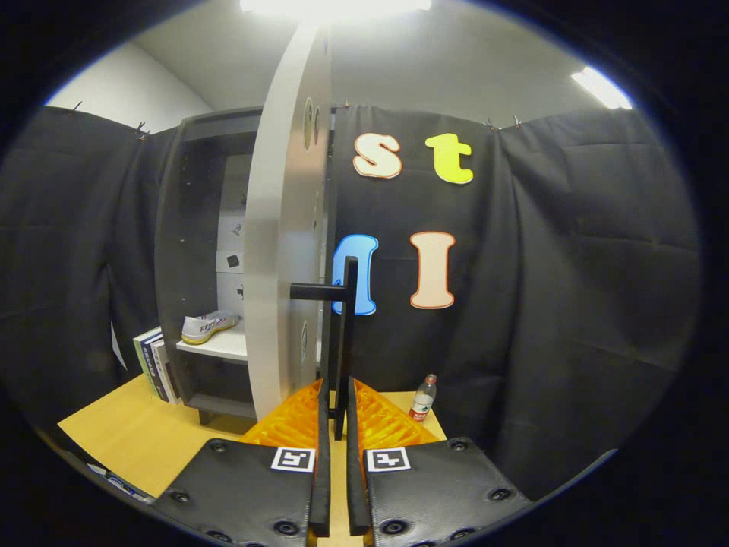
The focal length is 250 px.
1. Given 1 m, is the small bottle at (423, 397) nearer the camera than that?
Yes
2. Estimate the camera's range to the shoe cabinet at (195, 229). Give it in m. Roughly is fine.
Around 0.52 m.
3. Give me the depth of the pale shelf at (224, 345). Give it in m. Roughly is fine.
Roughly 0.49 m from the viewpoint.
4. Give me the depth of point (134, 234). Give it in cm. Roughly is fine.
That's 69 cm.
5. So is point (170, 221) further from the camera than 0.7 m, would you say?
No
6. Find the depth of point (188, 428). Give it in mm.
Estimated at 426 mm.
